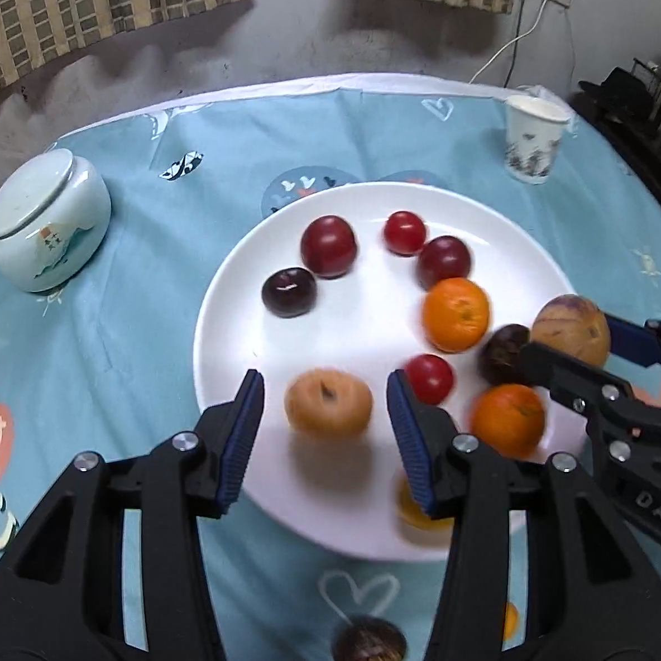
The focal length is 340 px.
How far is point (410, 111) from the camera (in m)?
0.373
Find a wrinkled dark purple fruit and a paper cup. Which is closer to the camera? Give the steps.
Wrinkled dark purple fruit: pixel (288, 291), depth ≈ 20.5 cm
Paper cup: pixel (536, 123), depth ≈ 25.6 cm
Compare the depths: 20.5 < 25.6
Answer: wrinkled dark purple fruit
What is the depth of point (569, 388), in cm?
9.6
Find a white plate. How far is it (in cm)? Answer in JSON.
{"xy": [334, 496], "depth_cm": 15.9}
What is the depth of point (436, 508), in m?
0.061
